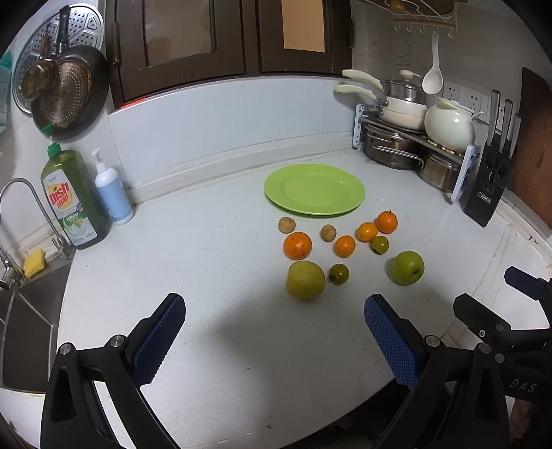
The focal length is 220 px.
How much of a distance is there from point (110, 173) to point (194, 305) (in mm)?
345

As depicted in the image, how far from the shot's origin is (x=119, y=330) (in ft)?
0.744

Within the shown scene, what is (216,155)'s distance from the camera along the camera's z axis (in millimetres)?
545

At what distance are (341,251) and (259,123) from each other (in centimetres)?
41.8

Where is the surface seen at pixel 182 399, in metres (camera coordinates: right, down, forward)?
(-0.104, 0.194, 0.166)

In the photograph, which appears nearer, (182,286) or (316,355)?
(316,355)

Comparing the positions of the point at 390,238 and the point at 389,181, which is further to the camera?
the point at 389,181

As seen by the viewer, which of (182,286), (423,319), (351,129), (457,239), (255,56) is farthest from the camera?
(351,129)

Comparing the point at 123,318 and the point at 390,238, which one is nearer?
the point at 123,318

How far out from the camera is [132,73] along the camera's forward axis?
14.06 inches

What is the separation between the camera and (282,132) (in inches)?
23.38

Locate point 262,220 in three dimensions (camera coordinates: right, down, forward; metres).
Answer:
(-0.026, -0.008, 0.410)

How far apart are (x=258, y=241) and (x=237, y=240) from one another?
1.47 inches

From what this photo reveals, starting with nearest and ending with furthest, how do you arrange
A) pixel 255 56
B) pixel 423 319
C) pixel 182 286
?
pixel 423 319 → pixel 182 286 → pixel 255 56

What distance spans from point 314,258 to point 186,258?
0.690 feet

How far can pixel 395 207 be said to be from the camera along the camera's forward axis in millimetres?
433

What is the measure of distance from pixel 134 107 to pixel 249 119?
30.2cm

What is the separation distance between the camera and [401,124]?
0.515 m

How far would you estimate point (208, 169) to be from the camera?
54.1 cm

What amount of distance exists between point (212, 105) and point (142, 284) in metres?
0.429

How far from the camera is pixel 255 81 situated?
1.545 ft

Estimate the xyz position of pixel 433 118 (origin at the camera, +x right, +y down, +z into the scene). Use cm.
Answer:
(40.4, -27.6, 39.9)

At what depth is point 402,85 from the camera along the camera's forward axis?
0.463 m
